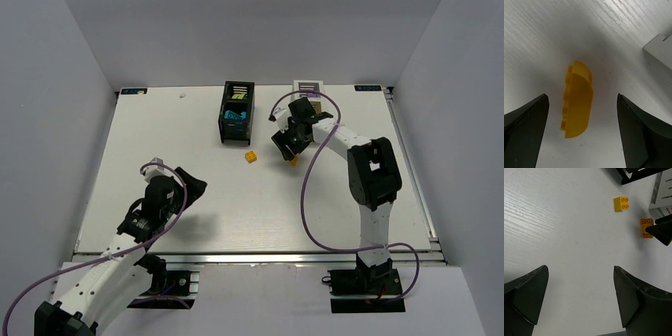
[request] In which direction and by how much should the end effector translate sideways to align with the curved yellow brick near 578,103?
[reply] Left 3mm.
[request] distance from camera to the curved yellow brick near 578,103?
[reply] About 142mm.
